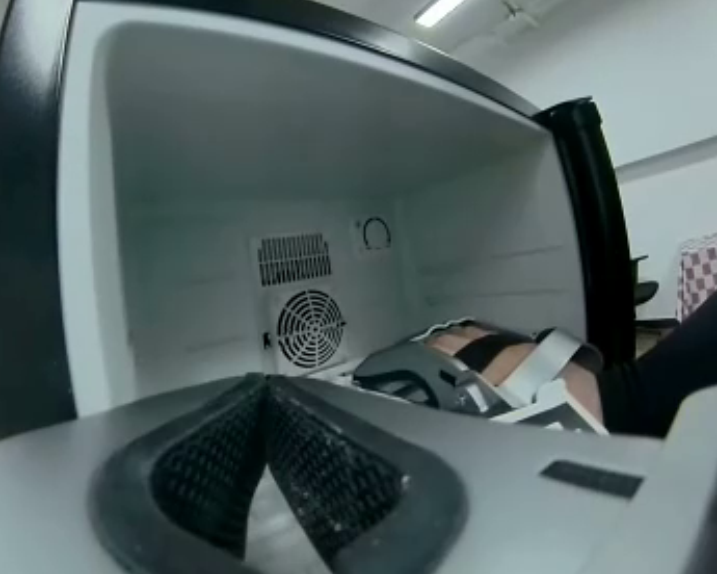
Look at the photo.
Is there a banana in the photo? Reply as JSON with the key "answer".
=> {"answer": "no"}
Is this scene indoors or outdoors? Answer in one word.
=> Indoors
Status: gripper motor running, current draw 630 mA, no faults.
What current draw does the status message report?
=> 630 mA
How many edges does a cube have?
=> 12 edges
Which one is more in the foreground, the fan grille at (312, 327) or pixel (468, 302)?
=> fan grille at (312, 327)
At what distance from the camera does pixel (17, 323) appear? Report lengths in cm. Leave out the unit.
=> 4.2
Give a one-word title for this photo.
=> Compartment
